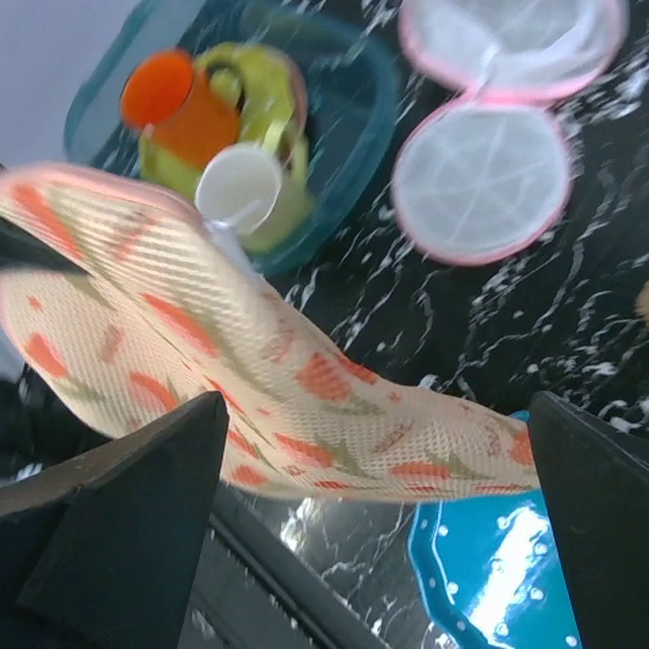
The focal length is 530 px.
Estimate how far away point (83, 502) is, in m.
0.078
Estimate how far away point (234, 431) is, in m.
0.220
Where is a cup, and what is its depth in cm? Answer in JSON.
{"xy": [168, 102], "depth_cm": 51.3}
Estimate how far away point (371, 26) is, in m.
0.578
